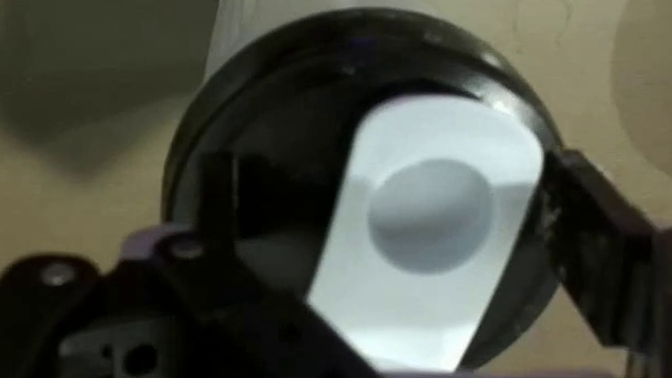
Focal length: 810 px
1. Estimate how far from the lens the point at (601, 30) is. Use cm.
38.1 cm
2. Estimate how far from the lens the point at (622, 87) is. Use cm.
39.8 cm
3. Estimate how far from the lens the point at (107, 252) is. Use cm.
41.7 cm
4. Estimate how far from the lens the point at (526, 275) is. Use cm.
17.6 cm
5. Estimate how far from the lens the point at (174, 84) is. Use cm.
37.2 cm
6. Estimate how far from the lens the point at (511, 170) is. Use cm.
16.1 cm
